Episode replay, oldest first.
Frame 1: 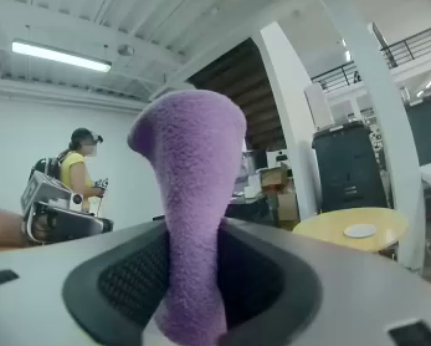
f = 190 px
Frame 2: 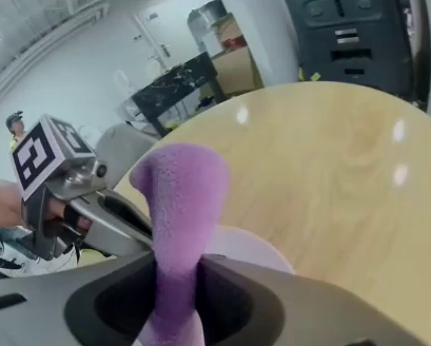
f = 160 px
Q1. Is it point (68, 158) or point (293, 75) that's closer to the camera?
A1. point (68, 158)

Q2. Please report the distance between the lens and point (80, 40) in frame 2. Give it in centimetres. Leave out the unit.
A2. 150.4

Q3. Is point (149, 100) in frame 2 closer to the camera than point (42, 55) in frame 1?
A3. Yes

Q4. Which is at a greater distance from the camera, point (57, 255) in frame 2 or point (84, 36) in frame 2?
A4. point (84, 36) in frame 2

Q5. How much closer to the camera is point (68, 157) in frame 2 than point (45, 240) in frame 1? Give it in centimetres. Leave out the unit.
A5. 10.1

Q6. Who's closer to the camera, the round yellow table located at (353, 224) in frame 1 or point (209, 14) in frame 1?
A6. round yellow table located at (353, 224) in frame 1

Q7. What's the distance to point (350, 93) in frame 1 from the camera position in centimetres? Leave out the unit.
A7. 470.9

